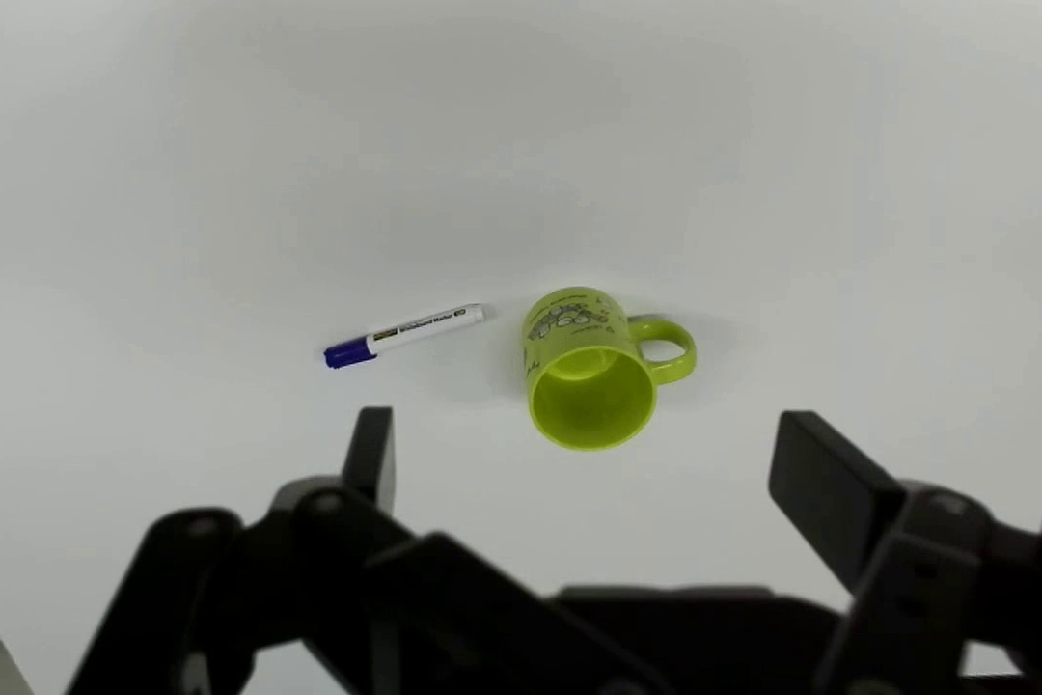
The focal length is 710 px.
[request] distance the blue cap at pixel (346, 353) and the green cup at pixel (590, 377)
Give it in m.
[reply] 0.194 m
[request] I need the width of the green cup at pixel (590, 377). Give it in m.
[reply] 0.102 m
